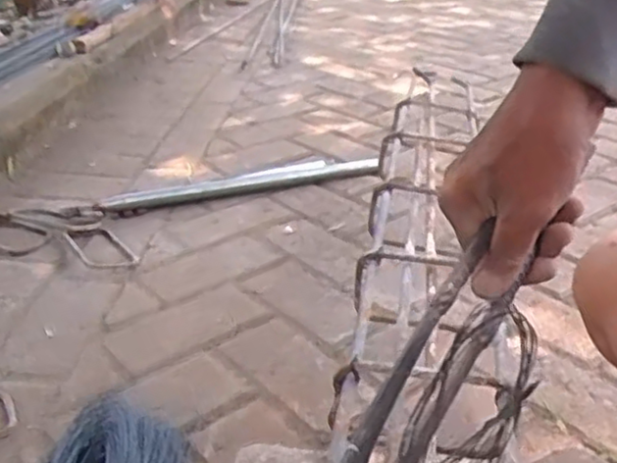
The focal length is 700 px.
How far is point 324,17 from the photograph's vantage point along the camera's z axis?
2.434 meters

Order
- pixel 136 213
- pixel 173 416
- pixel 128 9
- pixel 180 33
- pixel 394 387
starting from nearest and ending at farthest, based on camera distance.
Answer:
1. pixel 394 387
2. pixel 173 416
3. pixel 136 213
4. pixel 128 9
5. pixel 180 33

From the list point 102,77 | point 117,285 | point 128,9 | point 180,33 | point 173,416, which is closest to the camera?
point 173,416

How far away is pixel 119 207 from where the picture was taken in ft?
3.440

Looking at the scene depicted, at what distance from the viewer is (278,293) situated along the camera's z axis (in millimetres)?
905

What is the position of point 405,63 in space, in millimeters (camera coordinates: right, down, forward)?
(269, -466, 1936)

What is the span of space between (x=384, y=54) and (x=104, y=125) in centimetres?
95.4

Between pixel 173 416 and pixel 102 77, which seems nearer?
pixel 173 416

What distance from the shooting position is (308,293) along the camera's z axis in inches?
35.86

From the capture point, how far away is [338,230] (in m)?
1.065

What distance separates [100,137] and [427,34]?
130.6 cm

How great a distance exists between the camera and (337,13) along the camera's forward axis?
249.7cm

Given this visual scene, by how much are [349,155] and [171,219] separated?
0.393 meters

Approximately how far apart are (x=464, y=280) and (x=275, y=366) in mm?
422

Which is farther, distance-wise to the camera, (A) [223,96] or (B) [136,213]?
(A) [223,96]

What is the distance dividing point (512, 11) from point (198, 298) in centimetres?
196.7

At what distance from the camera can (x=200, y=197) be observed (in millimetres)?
1113

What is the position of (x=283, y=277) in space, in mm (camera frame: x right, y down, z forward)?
(-33, 61, 939)

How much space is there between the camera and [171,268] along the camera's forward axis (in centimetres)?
94.6

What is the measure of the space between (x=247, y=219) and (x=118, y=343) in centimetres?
34.6

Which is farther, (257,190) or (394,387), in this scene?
(257,190)

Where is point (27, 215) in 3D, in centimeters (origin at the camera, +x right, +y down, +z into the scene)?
(-41.1, -2.4, 102.0)

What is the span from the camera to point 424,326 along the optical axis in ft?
1.265
